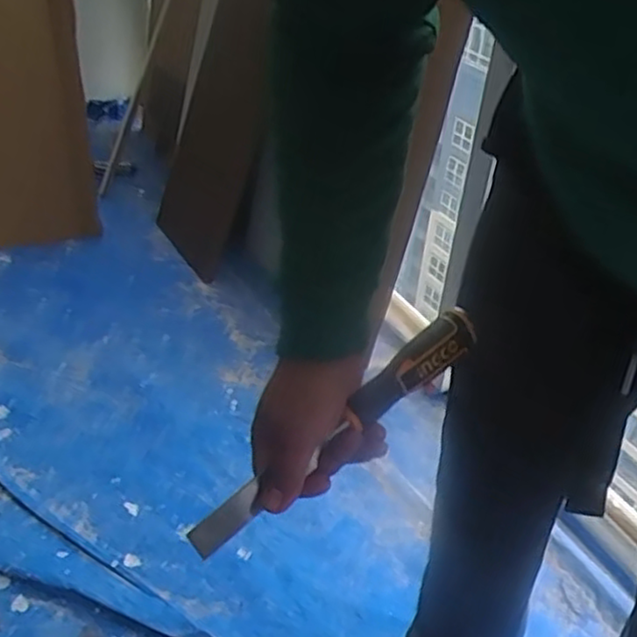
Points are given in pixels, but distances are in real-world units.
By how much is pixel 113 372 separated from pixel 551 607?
2.779 feet

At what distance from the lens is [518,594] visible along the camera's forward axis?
30.94 inches

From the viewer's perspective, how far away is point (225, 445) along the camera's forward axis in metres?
1.221

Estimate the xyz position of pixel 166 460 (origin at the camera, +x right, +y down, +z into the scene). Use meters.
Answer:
(-0.259, 0.241, 1.199)

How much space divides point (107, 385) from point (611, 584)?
0.909 meters

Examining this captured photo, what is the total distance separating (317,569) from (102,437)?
434mm

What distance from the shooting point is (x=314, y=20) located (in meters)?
0.414

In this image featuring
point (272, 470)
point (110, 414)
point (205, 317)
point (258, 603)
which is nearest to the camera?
point (272, 470)

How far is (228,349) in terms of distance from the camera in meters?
1.395

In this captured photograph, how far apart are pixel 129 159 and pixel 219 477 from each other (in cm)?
96.3

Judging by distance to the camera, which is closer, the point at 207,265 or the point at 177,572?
the point at 177,572

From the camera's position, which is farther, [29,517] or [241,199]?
[241,199]

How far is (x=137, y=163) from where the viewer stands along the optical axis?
71.99 inches

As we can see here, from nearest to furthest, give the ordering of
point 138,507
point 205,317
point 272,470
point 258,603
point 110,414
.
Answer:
1. point 272,470
2. point 258,603
3. point 138,507
4. point 110,414
5. point 205,317

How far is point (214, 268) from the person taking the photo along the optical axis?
1.519 meters

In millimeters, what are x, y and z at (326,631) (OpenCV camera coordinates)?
(11, 443, 1003)

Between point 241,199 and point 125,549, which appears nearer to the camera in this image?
point 125,549

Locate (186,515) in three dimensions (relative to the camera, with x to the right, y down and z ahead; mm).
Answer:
(-212, 316, 1133)

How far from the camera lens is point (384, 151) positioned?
0.463 m

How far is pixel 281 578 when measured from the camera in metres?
1.062

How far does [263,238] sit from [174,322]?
26.0cm

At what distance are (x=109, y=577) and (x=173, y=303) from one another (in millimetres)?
609

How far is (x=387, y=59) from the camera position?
442 millimetres
